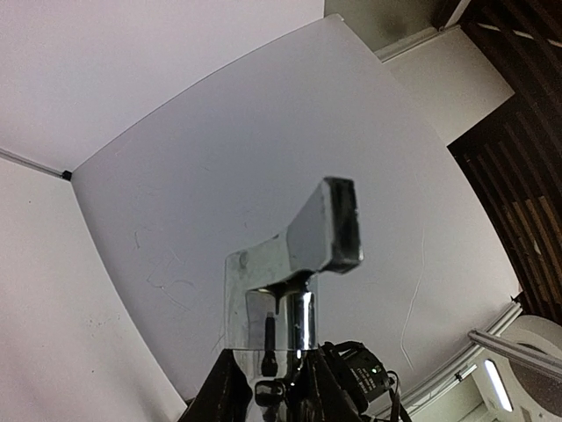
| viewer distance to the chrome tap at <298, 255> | 7 cm |
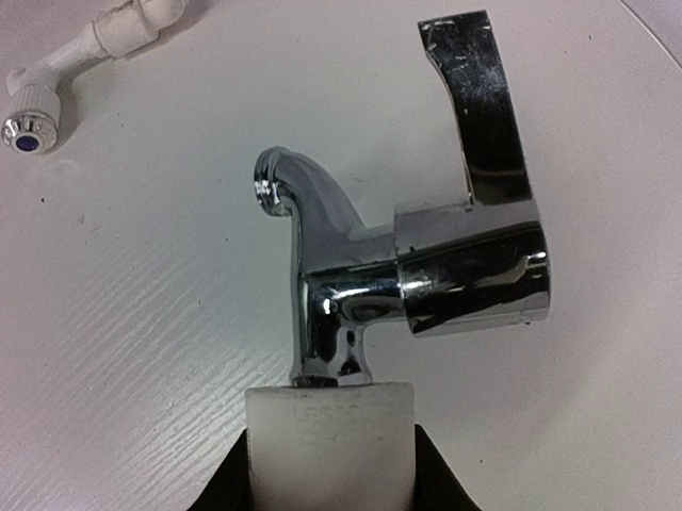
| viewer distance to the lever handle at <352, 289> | 7 cm |
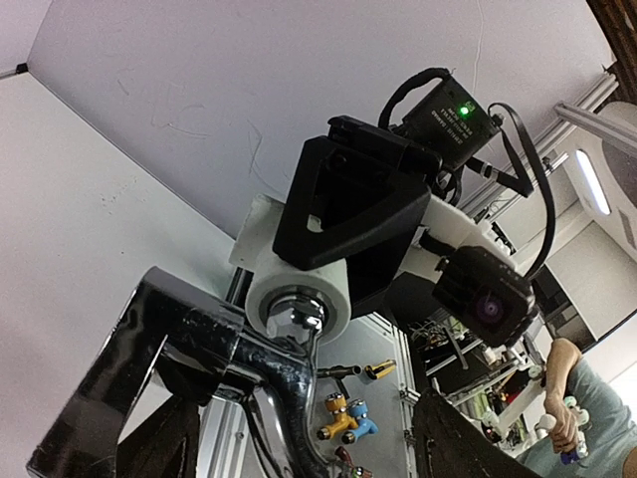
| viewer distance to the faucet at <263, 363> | 8 cm |
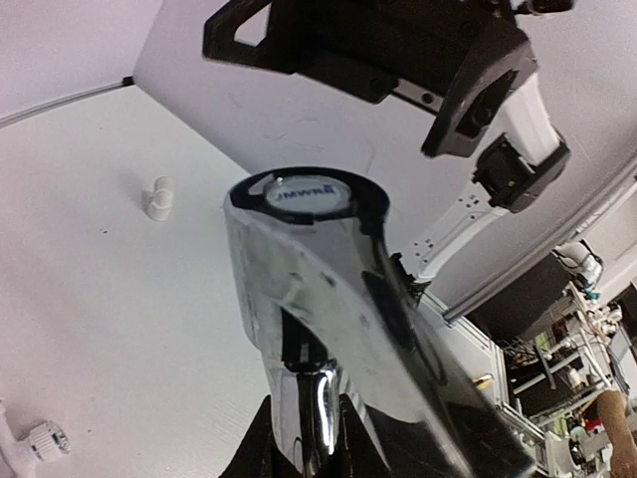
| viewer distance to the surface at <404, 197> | 73 cm |
